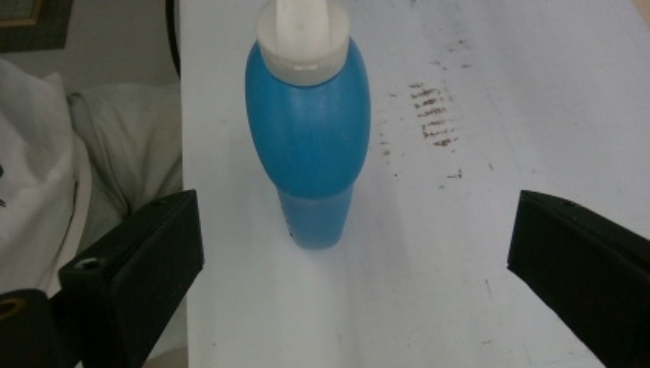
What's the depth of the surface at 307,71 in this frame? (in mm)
114
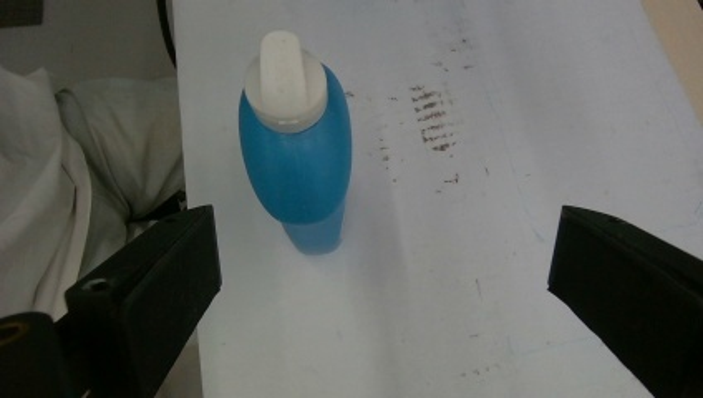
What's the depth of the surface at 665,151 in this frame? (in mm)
349
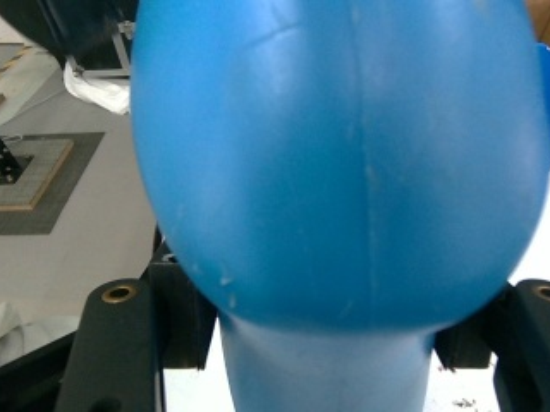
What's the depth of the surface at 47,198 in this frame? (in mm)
1368
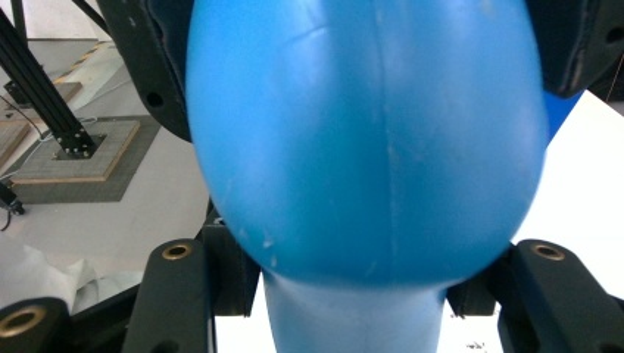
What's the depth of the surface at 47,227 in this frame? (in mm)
1178
